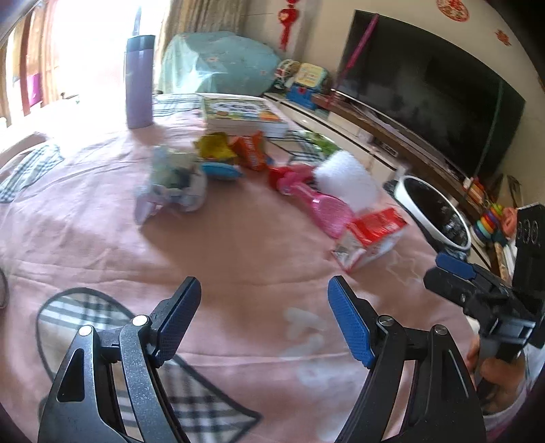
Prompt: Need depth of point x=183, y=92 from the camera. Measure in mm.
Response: 1405 mm, roughly.

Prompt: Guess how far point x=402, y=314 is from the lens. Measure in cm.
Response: That's 16.8 cm.

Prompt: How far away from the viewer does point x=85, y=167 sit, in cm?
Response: Somewhere near 22.6 cm.

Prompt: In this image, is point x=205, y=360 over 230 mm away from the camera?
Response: no

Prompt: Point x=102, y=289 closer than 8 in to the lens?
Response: yes

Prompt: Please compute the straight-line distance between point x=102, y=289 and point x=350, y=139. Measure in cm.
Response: The distance is about 129.3 cm.

